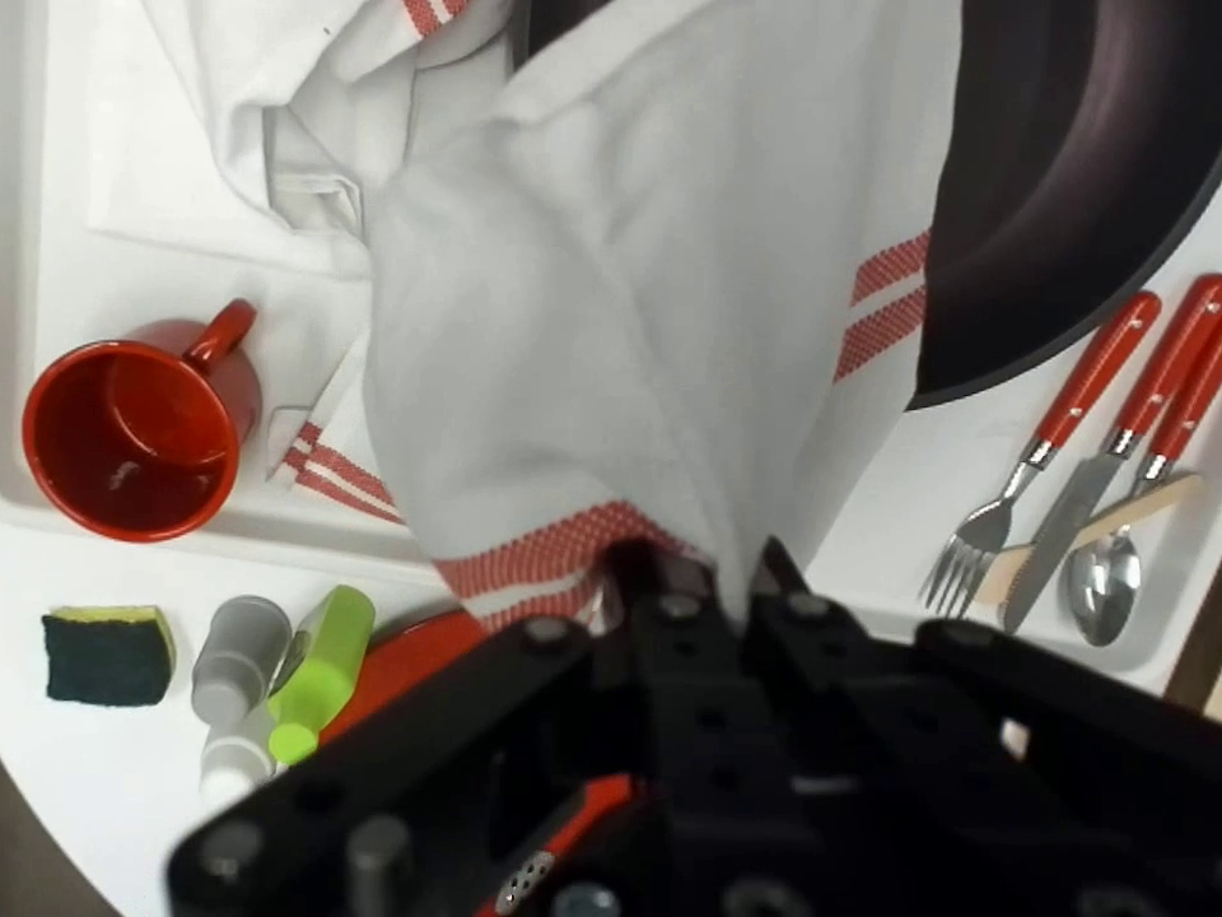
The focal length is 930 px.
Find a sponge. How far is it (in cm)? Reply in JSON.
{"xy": [108, 657], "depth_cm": 51.2}
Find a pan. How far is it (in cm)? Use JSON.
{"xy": [1057, 215], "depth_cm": 42.3}
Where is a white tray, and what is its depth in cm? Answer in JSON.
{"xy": [3, 320], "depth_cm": 45.1}
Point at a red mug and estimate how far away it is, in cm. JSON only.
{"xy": [134, 433], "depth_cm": 48.1}
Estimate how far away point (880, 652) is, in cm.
12.1
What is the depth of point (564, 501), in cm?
15.1
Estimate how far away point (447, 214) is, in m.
0.153
